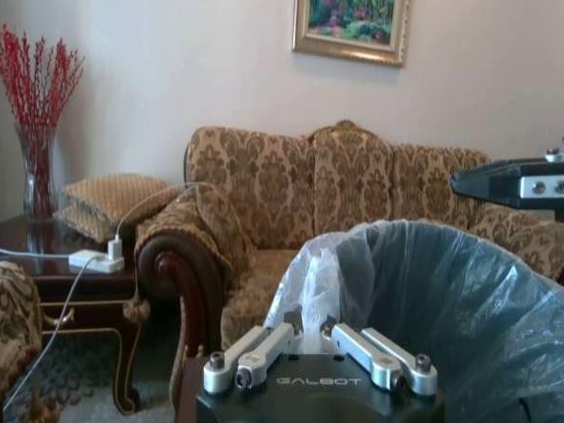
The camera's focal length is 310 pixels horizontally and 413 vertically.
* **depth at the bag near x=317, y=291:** 22 centimeters
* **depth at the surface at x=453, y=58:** 227 centimeters
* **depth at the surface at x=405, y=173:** 199 centimeters
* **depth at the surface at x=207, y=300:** 126 centimeters
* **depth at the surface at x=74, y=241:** 152 centimeters
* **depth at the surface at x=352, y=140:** 195 centimeters
